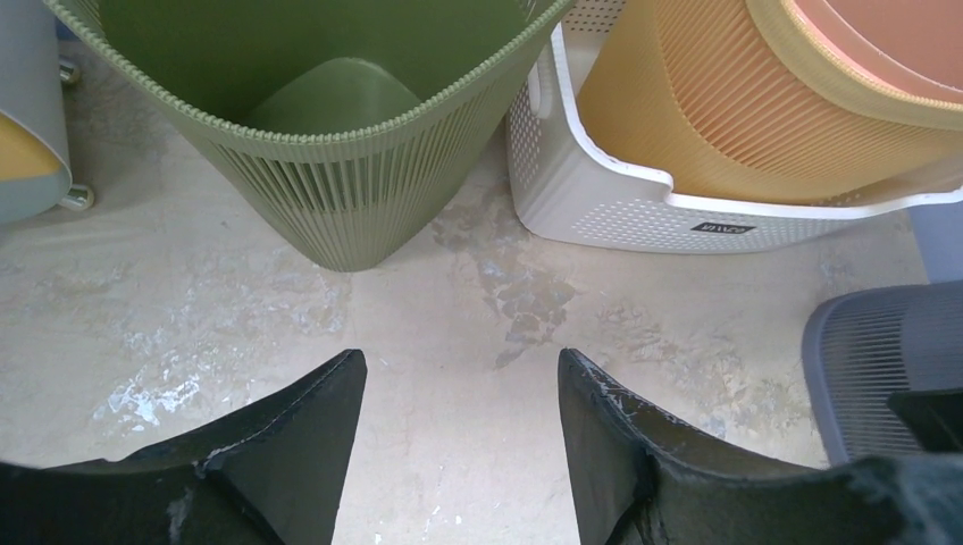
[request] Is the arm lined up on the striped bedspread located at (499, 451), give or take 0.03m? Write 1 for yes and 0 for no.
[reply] No striped bedspread visible.
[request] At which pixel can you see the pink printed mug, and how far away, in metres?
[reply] Pink printed mug not found.
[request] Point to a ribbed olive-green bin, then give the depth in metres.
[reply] (341, 170), 0.210m
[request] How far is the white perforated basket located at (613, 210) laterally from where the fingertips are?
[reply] 0.109m to the right.
